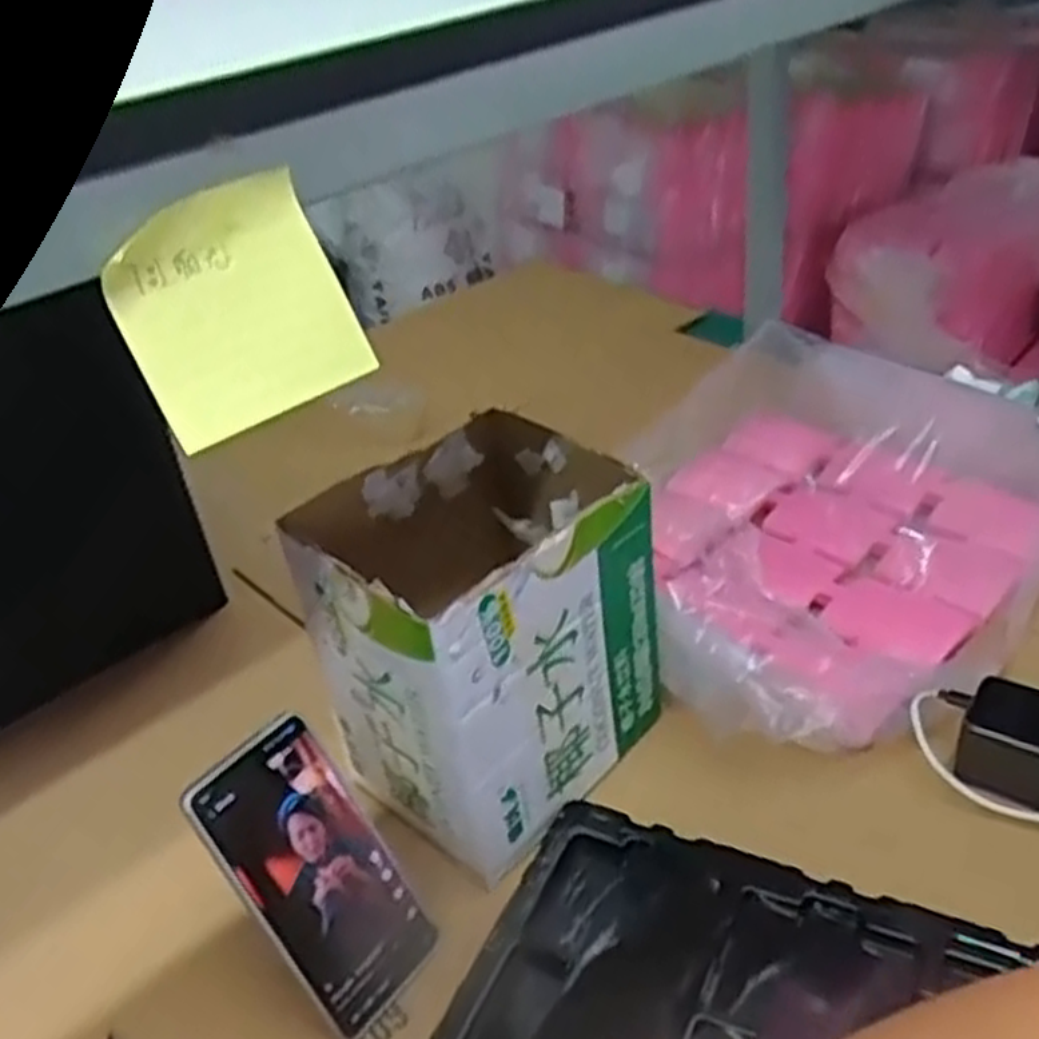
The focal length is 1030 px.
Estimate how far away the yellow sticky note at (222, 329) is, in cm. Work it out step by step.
Opposite edges: (179, 200), (281, 414)
Actual span: about 8.0 cm
Span in pixels = sqrt((281 - 179)^2 + (414 - 200)^2) = 237 px
Distance = focal length * actual span / span in pixels = 1030 * 8.0 / 237 = 34.8 cm
